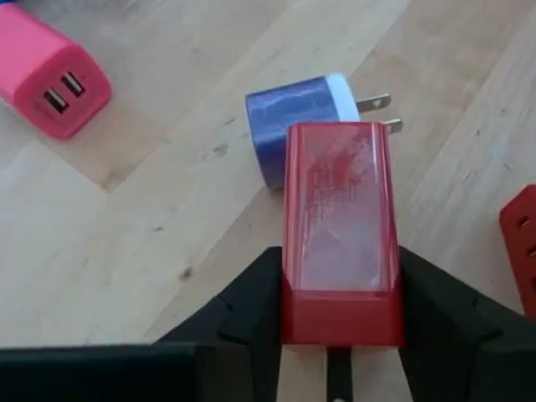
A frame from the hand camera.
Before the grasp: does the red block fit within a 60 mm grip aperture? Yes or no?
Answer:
Yes
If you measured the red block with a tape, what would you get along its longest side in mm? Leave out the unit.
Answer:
53
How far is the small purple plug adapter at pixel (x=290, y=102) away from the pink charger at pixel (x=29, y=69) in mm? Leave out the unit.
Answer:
92
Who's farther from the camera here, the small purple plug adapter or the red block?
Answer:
small purple plug adapter
